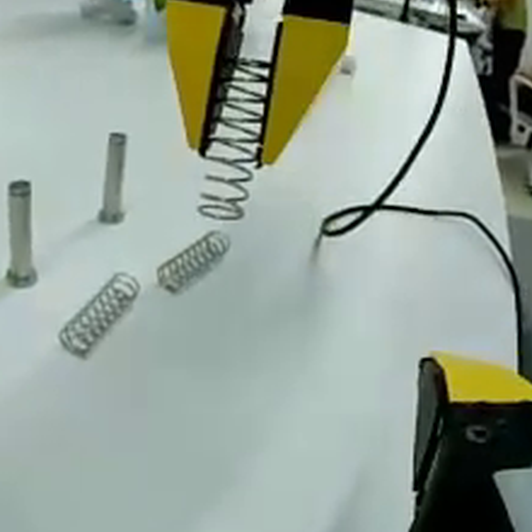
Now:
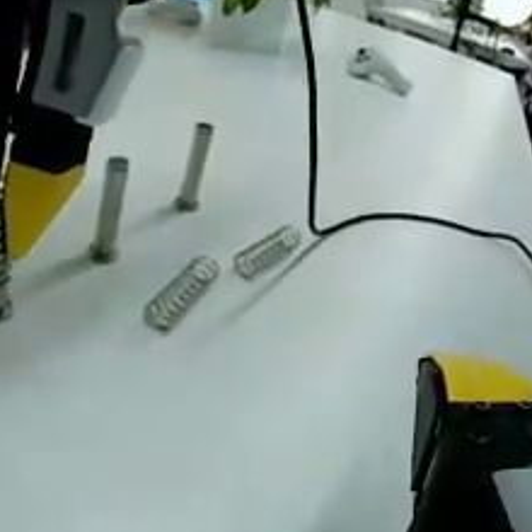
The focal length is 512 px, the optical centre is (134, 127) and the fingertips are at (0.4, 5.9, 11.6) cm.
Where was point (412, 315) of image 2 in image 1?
[356, 310]
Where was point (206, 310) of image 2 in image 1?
[128, 329]
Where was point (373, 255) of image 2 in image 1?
[313, 249]
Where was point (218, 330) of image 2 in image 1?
[144, 347]
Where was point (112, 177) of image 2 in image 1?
[16, 202]
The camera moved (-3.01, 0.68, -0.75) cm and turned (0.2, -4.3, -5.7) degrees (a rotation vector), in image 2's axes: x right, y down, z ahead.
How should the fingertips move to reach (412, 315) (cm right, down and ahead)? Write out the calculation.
In image 1: (356, 310)
Lens distortion: too large to triangulate
Depth by eye ≈ 25.1 cm
Right of the camera ≈ 16.1 cm
Down from the camera ≈ 10.9 cm
Offset = (right, down, depth) - fingertips = (16.1, 10.9, 25.1) - (0.4, 5.9, 11.6) = (15.7, 5.0, 13.5) cm
Between the fingers? no
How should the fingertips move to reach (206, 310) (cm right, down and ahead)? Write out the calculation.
In image 1: (128, 329)
Lens distortion: too large to triangulate
Depth by eye ≈ 24.3 cm
Right of the camera ≈ 3.6 cm
Down from the camera ≈ 9.2 cm
Offset = (right, down, depth) - fingertips = (3.6, 9.2, 24.3) - (0.4, 5.9, 11.6) = (3.2, 3.3, 12.7) cm
Between the fingers? no
